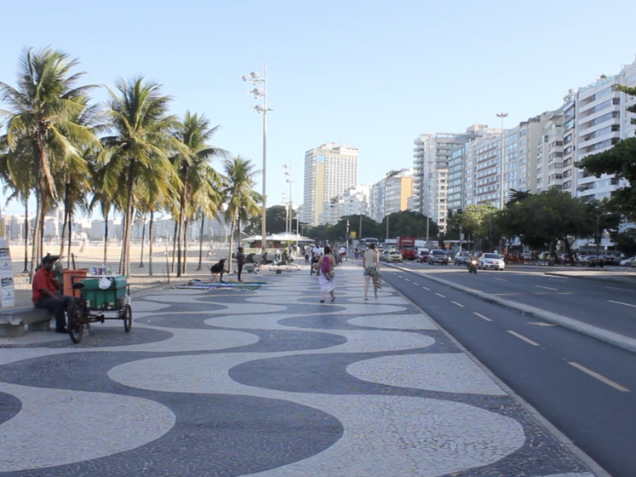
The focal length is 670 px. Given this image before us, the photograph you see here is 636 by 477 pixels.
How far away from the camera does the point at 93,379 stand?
8253 millimetres

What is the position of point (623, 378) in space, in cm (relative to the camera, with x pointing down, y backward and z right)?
(179, -841, 390)

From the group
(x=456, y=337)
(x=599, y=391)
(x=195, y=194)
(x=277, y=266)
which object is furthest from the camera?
(x=277, y=266)

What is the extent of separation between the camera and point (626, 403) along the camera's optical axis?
7.03 m

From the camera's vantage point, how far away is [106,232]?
127ft

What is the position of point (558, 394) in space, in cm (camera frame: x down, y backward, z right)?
(177, -752, 272)

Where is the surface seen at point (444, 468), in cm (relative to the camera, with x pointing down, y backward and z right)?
(171, -496, 94)

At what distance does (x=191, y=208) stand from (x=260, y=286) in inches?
493

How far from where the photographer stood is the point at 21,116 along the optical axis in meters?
23.4

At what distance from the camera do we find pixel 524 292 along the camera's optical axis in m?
24.7

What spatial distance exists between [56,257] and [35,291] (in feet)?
2.41

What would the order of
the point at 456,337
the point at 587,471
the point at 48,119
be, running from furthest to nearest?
the point at 48,119
the point at 456,337
the point at 587,471

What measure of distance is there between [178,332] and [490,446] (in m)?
8.44

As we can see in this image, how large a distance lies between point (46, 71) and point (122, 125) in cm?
383

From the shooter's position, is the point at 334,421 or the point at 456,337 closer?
the point at 334,421

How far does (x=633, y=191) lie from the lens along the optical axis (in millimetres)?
33011

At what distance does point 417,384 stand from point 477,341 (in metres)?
4.30

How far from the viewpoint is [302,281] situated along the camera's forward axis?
3191 centimetres

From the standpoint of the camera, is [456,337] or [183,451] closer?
[183,451]

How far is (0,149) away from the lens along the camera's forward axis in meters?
30.7

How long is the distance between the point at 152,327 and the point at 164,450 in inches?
337

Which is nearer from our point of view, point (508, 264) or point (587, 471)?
point (587, 471)

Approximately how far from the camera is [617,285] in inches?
1219
